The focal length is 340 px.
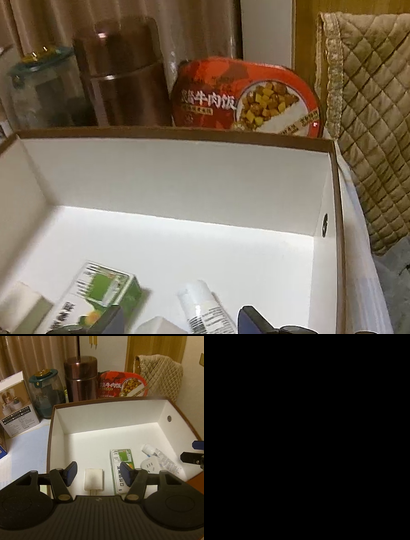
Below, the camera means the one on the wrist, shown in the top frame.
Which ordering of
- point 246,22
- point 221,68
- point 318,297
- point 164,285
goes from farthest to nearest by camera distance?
point 246,22, point 221,68, point 164,285, point 318,297

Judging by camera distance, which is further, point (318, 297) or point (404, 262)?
point (404, 262)

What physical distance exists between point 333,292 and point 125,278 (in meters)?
0.177

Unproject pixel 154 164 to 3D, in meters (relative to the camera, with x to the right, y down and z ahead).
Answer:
(-0.050, -0.003, 0.338)

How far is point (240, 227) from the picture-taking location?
0.361 meters

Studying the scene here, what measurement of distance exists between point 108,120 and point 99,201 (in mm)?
116

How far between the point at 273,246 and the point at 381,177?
1.005 ft

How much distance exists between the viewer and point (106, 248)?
0.353 m

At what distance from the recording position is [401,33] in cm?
42.3

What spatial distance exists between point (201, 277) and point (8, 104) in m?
0.378

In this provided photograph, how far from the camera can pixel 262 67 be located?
41.0cm

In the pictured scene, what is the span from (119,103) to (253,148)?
208 millimetres

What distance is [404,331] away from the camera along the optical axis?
0.395 meters

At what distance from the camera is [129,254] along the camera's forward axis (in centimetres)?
34.4

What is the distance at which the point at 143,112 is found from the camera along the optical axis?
0.441 metres

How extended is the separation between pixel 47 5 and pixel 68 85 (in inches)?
39.41

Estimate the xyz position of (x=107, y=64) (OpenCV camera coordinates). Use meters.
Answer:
(-0.116, -0.129, 0.397)

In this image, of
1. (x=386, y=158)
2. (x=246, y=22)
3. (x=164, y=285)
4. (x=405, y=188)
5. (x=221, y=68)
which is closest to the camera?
(x=164, y=285)

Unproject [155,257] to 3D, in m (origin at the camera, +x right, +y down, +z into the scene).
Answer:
(-0.051, 0.092, 0.339)

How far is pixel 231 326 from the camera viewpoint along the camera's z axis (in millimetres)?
252

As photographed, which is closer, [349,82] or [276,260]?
[276,260]

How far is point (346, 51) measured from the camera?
0.436 metres
